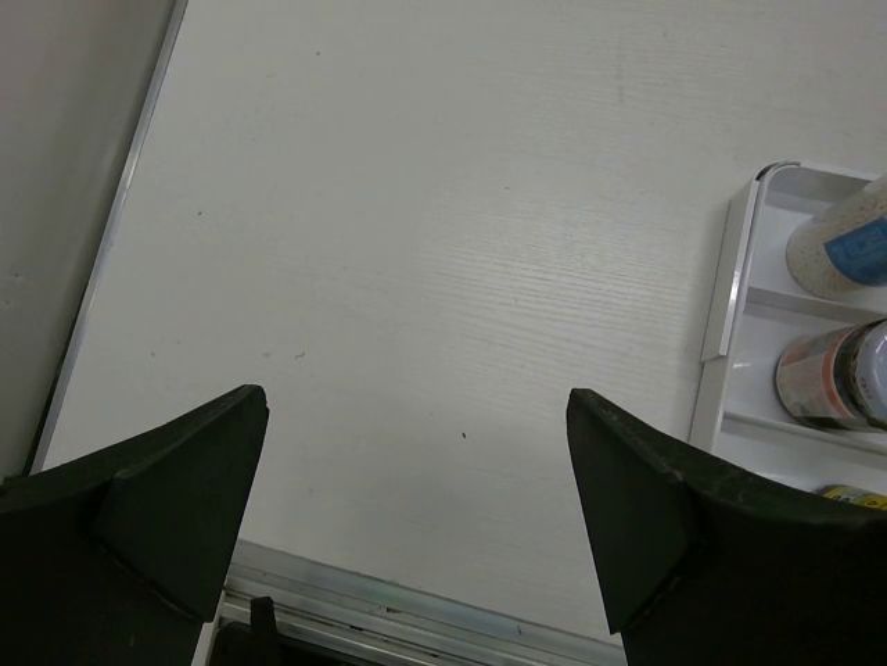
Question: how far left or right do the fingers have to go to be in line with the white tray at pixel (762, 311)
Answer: Roughly 22.7 centimetres right.

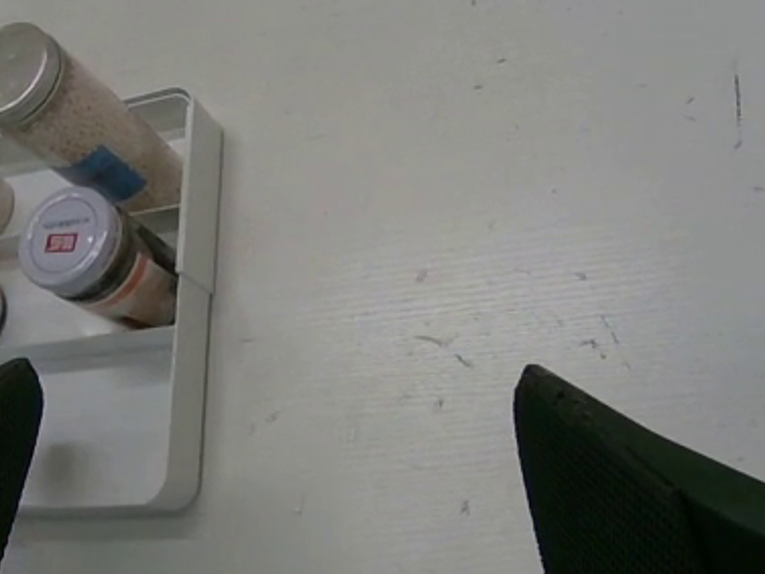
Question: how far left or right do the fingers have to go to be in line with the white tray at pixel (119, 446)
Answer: Roughly 11.2 centimetres left.

